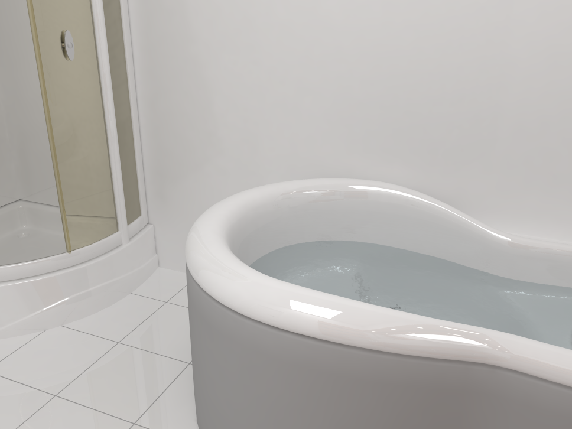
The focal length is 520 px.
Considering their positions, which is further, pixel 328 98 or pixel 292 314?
pixel 328 98

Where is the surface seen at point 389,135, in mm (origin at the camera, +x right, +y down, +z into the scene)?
(399, -305, 2010)

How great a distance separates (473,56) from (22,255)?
87.3 inches

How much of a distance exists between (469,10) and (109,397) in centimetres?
181

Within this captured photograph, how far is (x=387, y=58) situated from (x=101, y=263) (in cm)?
146

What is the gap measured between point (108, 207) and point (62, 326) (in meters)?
0.53

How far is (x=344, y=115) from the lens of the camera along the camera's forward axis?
6.74ft

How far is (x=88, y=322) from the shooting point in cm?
224

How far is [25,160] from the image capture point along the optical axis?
2802mm

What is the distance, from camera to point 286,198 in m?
1.92

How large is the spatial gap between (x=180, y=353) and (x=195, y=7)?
54.7 inches

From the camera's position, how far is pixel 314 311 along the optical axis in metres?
1.19

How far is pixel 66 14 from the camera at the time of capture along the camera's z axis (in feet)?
6.32

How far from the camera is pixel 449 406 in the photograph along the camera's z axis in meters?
1.24

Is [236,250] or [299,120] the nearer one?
[236,250]

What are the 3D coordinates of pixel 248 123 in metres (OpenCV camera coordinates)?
(-0.16, -0.39, 2.23)

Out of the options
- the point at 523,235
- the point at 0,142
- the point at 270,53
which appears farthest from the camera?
the point at 0,142

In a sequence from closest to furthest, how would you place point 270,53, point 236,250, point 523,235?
point 236,250, point 523,235, point 270,53

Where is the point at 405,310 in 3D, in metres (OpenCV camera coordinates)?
(0.35, 0.28, 1.55)

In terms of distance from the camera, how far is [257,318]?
1.24 metres

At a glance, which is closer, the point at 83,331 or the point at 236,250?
the point at 236,250

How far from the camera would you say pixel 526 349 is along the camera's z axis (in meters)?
1.18

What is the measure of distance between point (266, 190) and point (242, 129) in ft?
1.54
